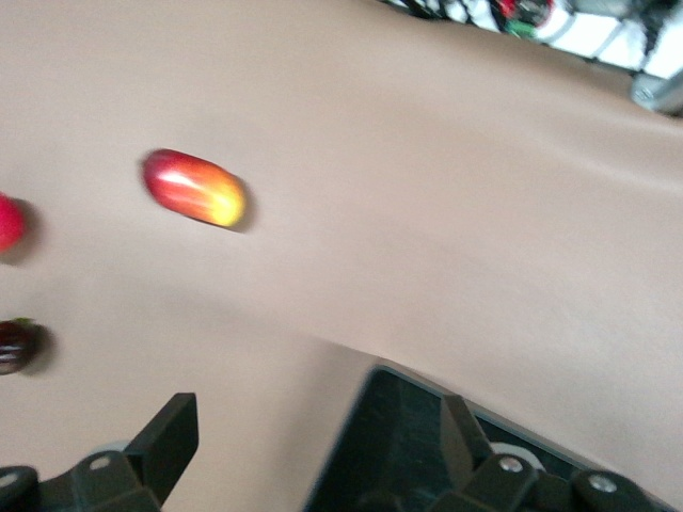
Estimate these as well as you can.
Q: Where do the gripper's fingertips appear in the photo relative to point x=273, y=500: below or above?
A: Above
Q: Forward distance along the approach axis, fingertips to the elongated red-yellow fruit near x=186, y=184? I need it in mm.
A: 274 millimetres
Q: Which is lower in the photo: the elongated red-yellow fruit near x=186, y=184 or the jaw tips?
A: The jaw tips
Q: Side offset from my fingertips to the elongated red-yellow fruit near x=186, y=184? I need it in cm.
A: Left by 15.5 centimetres
